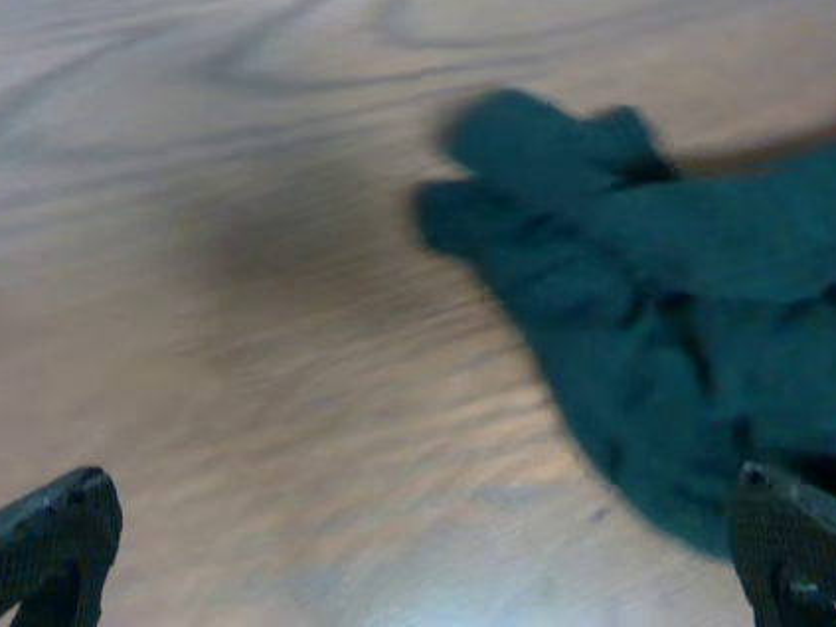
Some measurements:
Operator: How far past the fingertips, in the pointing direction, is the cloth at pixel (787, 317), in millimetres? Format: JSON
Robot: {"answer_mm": 193}
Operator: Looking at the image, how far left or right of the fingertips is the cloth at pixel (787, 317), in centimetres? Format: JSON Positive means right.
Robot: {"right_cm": 17.2}
